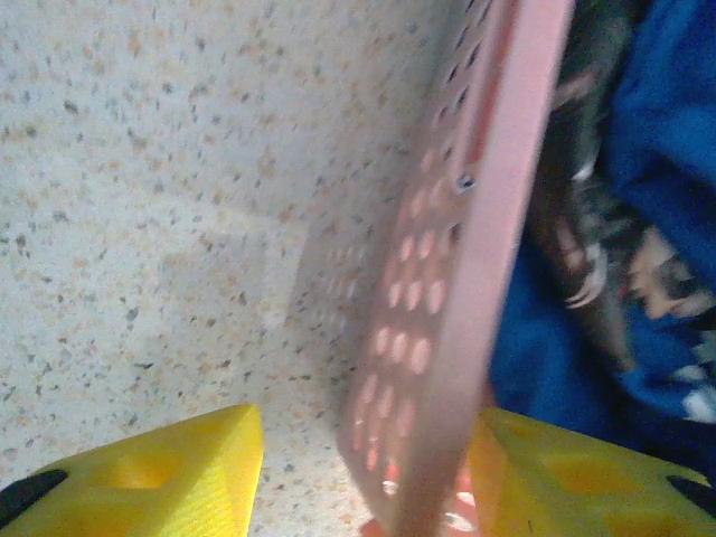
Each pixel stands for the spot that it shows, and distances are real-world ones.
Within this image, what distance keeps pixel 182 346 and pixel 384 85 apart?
11.5 cm

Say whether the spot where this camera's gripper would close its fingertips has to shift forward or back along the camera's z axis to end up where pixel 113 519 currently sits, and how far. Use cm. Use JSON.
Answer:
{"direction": "back", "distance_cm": 3.5}

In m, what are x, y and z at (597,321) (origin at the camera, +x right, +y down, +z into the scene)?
(0.073, 0.016, 0.132)

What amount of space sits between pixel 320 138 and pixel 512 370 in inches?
4.11

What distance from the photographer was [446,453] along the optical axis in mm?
81

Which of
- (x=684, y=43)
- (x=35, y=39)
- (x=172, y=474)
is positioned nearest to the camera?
(x=172, y=474)

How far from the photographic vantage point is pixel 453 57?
0.147 m

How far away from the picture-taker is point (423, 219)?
12.2cm

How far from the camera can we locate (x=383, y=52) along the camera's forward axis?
0.160m

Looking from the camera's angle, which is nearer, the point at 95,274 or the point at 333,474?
the point at 95,274

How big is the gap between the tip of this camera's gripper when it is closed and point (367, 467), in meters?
0.025

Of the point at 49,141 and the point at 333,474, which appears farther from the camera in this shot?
the point at 333,474

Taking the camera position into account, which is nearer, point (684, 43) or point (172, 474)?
point (172, 474)

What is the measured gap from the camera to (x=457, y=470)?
0.081 metres

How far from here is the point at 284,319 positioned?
0.148m

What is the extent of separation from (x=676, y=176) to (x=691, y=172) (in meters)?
0.011

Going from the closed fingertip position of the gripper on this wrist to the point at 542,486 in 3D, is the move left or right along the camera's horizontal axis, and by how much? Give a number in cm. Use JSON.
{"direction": "right", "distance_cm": 2.4}

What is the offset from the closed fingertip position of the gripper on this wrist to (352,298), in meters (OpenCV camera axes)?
(-0.003, -0.023, 0.062)

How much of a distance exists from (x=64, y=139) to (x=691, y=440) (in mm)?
221

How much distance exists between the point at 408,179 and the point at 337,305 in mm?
52

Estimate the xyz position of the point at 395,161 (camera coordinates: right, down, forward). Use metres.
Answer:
(0.014, -0.039, 0.161)

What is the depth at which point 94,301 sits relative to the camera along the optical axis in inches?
5.16

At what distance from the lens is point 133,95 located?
0.443 ft

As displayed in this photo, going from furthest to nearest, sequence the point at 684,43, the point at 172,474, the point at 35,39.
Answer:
the point at 35,39, the point at 684,43, the point at 172,474

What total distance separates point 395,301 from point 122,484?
8.1cm

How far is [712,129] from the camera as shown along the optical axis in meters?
0.104

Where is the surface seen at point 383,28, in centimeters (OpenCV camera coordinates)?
(0.9, -8.9, 16.0)
